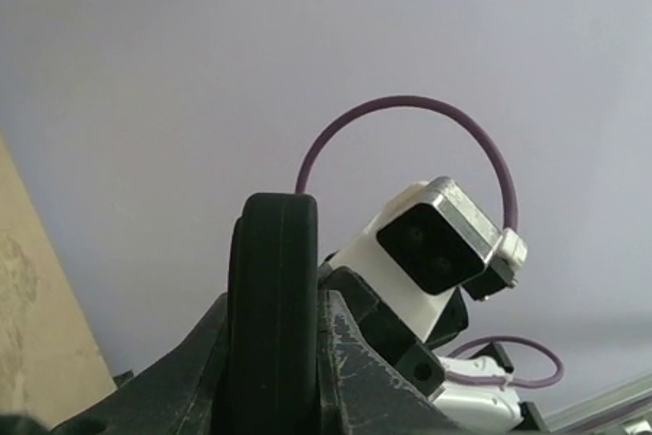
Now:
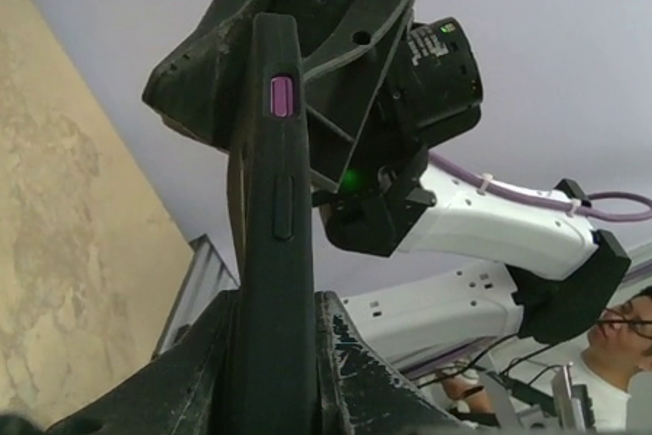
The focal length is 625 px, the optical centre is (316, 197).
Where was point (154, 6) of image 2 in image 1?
[115, 142]
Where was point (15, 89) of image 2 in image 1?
out of view
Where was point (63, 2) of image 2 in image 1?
[25, 128]
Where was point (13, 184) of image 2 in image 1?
out of view
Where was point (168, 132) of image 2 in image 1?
[109, 263]
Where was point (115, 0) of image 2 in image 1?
[77, 132]
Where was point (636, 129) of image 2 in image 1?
[551, 300]
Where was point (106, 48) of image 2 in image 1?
[60, 176]
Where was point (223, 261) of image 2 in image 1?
hidden
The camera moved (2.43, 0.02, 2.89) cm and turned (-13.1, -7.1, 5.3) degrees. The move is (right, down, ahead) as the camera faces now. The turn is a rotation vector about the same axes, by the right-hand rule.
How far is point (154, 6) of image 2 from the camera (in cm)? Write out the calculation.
Same point in image 1: (115, 142)
Lens distortion: small
Without the rotation = (115, 142) rotated by (13.1, 7.1, -5.3) degrees = (180, 13)
Parallax in x = 180 - 154 = 26 px
Pixels from centre = 180 - 316 = -136 px
Depth = (focal length * move right - pixels from centre * move ahead) / parallax = (625 * 2.43 - (-136) * 2.89) / 26 = (1518.75 - (-393.04)) / 26 = 1911.79 / 26 = 73.5 cm
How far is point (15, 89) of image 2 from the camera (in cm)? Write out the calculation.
Same point in image 1: out of view, so can't triangulate
Estimated depth ~ 59.3 cm
